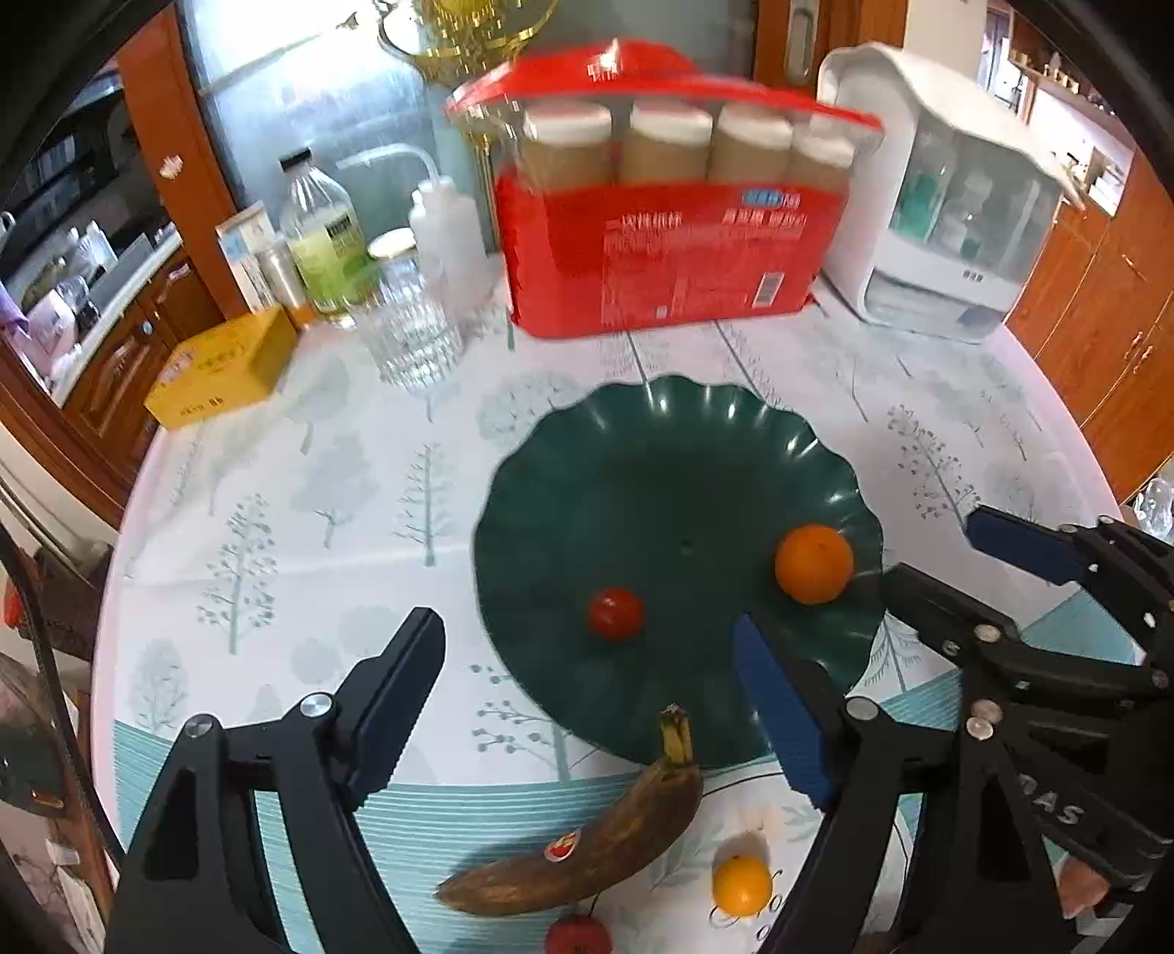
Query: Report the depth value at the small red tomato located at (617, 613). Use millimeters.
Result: 219 mm
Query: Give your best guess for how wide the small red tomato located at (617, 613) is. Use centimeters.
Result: 2.9 cm
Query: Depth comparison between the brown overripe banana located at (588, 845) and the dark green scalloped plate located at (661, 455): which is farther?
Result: the dark green scalloped plate
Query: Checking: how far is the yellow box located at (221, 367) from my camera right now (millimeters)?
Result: 318 mm
